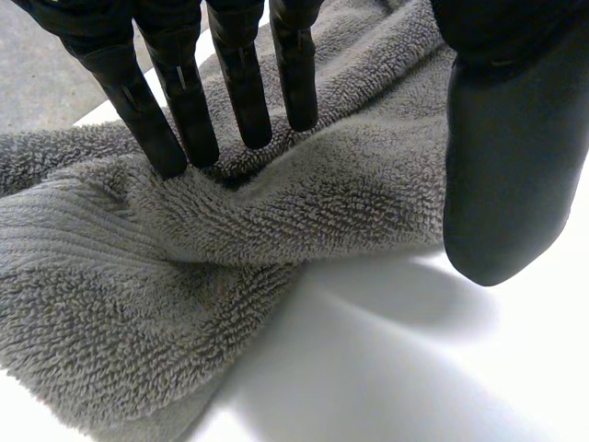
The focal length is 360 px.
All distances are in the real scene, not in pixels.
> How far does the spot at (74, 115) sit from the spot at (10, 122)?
roughly 0.092 m
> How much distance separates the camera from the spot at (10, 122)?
roughly 0.572 m
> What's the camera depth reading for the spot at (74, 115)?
roughly 0.627 m
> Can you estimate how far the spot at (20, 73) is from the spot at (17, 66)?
roughly 0.009 m
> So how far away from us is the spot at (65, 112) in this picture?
roughly 0.619 m
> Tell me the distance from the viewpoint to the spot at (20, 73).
roughly 0.566 m
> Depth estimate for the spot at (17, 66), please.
roughly 0.562 m
